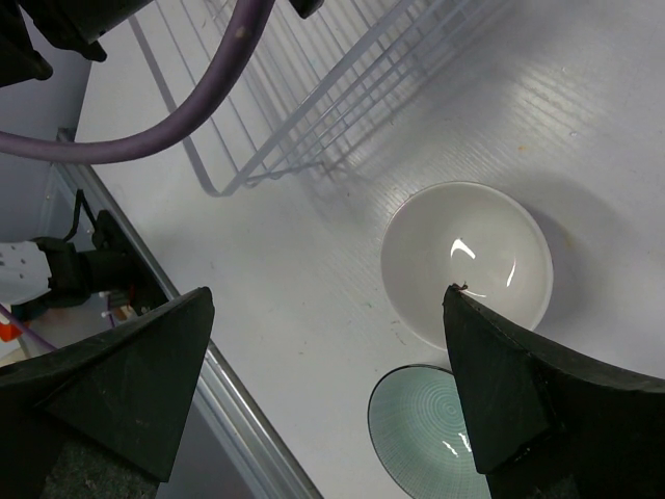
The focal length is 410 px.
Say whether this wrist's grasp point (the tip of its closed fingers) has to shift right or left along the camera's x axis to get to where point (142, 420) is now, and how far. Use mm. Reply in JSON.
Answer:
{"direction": "left", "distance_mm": 43}

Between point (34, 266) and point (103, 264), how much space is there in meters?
0.095

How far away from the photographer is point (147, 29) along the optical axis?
0.534 metres

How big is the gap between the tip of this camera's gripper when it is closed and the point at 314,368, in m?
0.306

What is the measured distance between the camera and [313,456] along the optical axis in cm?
45.0

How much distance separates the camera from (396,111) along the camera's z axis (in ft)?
1.126

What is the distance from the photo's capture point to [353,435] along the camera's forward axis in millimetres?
413

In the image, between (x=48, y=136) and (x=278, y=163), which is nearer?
(x=278, y=163)

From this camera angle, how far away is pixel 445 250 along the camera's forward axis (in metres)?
0.333

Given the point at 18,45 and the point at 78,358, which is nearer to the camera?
the point at 78,358

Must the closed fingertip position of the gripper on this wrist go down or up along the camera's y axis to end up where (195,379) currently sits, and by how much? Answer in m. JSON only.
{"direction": "down", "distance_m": 0.025}

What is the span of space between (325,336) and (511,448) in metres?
0.338

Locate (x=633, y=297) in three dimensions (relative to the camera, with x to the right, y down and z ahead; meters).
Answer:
(0.190, 0.033, 0.263)

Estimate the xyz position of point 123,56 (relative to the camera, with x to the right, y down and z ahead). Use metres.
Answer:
(-0.310, -0.271, 0.575)

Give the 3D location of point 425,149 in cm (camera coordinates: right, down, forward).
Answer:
(6.8, -8.0, 33.2)

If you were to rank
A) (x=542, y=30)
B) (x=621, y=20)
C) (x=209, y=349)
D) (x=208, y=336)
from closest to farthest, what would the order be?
(x=208, y=336) → (x=621, y=20) → (x=542, y=30) → (x=209, y=349)

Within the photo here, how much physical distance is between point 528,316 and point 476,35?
20.5 cm

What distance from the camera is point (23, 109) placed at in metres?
0.652

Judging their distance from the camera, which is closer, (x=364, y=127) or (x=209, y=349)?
(x=364, y=127)

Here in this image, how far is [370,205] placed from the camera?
0.369 m

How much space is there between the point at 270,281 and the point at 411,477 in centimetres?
23.9

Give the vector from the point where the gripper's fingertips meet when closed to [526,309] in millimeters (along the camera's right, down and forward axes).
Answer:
(137, 26, 140)

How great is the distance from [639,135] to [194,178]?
0.454 m

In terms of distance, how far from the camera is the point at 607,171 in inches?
10.33

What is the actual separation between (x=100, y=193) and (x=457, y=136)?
1.909 feet

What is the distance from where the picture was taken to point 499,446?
0.096 m

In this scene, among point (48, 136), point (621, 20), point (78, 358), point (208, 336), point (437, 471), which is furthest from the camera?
point (48, 136)
